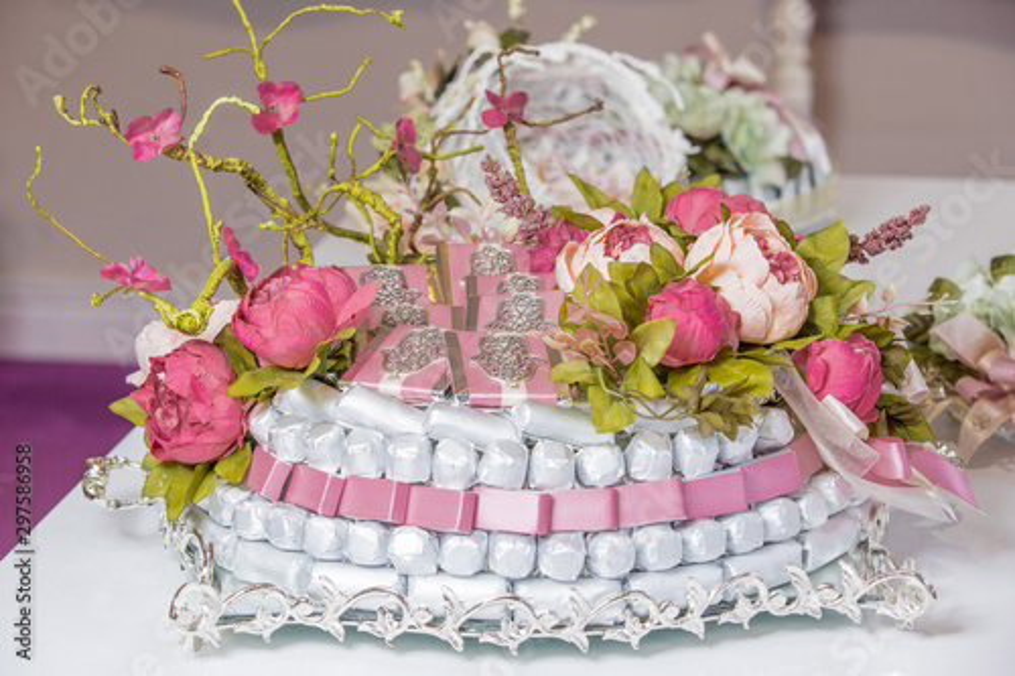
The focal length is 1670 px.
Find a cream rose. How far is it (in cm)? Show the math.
Position in the image: (756, 277)
Opposite edges: (717, 226), (796, 331)
Size in pixels = sqrt((796 - 717)^2 + (331 - 226)^2) = 131 px
Actual size: about 7.3 cm
Distance = focal length * actual size / size in pixels = 1670 * 7.3 / 131 = 93.1 cm
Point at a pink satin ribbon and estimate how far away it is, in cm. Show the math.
Position in the image: (534, 502)
Opposite edges: (254, 490), (819, 465)
Size in pixels = sqrt((819 - 254)^2 + (490 - 465)^2) = 566 px
Actual size: about 30.3 cm
Distance = focal length * actual size / size in pixels = 1670 * 30.3 / 566 = 89.4 cm
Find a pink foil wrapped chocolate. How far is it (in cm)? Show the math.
Position in the image: (500, 368)
Opposite edges: (449, 360), (557, 384)
Size in pixels = sqrt((557 - 449)^2 + (384 - 360)^2) = 111 px
Actual size: about 6.2 cm
Distance = focal length * actual size / size in pixels = 1670 * 6.2 / 111 = 93.3 cm
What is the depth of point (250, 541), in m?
0.94
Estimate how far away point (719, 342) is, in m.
0.90
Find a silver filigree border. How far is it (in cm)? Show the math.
Position in the image: (524, 622)
Opposite edges: (171, 610), (932, 597)
Size in pixels = sqrt((932 - 171)^2 + (610 - 597)^2) = 761 px
Actual size: about 41.6 cm
Distance = focal length * actual size / size in pixels = 1670 * 41.6 / 761 = 91.3 cm
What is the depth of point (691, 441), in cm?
90.2
